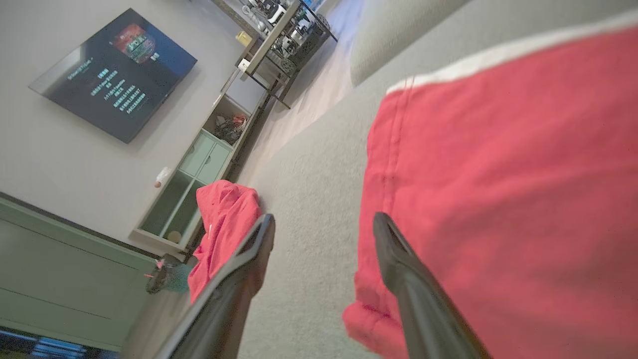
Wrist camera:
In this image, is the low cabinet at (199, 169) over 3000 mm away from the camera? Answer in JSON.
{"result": false}
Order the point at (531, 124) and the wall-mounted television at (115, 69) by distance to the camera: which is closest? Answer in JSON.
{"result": "point at (531, 124)"}
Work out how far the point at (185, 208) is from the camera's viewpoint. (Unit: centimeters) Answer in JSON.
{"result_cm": 203.2}
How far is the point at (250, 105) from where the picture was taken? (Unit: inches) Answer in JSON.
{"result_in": 101.7}
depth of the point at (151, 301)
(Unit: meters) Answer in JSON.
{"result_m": 2.352}
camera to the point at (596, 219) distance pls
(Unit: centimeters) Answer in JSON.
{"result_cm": 6.6}
